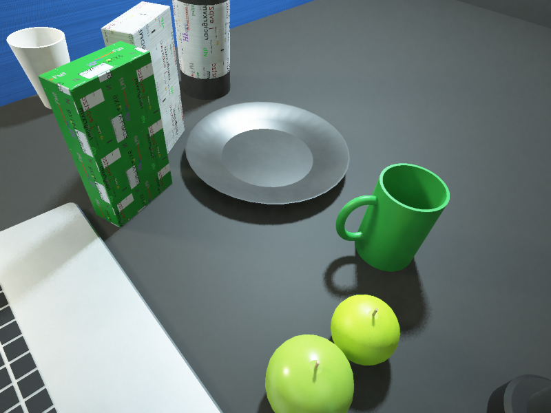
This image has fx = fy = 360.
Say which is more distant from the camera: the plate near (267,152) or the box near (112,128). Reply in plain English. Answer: Of the plate near (267,152) and the box near (112,128), the one farther from the camera is the plate.
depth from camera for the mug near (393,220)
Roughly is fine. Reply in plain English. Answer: The mug near (393,220) is at a depth of 0.36 meters.
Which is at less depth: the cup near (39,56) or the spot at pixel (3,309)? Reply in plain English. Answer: In this photo, of the cup near (39,56) and the spot at pixel (3,309), the one closer to the camera is the spot at pixel (3,309).
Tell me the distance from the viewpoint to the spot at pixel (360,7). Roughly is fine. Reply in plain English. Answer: The spot at pixel (360,7) appears at a camera distance of 1.05 meters.
